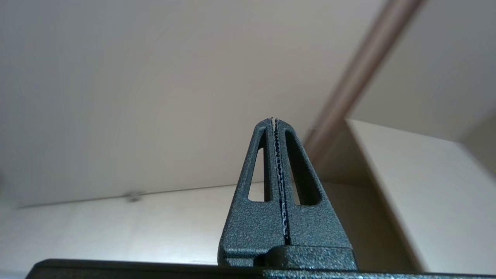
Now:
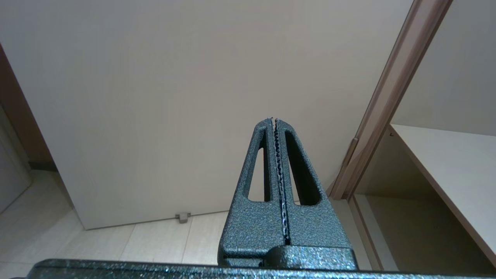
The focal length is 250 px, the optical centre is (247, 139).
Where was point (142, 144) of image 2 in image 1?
[90, 121]
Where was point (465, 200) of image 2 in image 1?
[400, 200]
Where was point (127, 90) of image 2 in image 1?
[71, 60]
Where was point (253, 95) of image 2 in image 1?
[217, 79]
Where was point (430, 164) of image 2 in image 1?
[377, 163]
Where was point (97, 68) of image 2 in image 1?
[30, 30]
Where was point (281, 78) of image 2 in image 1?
[248, 64]
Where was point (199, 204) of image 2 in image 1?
[153, 182]
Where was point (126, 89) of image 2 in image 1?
[70, 59]
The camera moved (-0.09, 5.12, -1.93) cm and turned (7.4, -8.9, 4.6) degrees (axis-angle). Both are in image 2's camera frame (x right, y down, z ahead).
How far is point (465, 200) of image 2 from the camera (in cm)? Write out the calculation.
Same point in image 1: (400, 200)
Lens distortion: small
Corrected for the turn = (400, 200) rotated by (-7.4, 8.9, -4.6) degrees = (475, 229)
Shift in y = 229 - 200 = 29 px
Pixels from centre = 229 - 139 = 90 px
Depth = (focal length × move down - pixels from centre × move ahead) / shift = (250 × 5.12 - 90 × (-1.93)) / 29 = (1280 - (-173.7)) / 29 = 1453.7 / 29 = 50.1 cm
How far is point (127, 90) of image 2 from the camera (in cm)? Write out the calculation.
Same point in image 1: (71, 60)
Lens distortion: small
Corrected for the turn = (71, 60) rotated by (-7.4, 8.9, -4.6) degrees = (124, 111)
Shift in y = 111 - 90 = 21 px
Pixels from centre = 111 - 139 = -28 px
Depth = (focal length × move down - pixels from centre × move ahead) / shift = (250 × 5.12 - (-28) × (-1.93)) / 21 = (1280 - 54.04) / 21 = 1225.96 / 21 = 58.4 cm
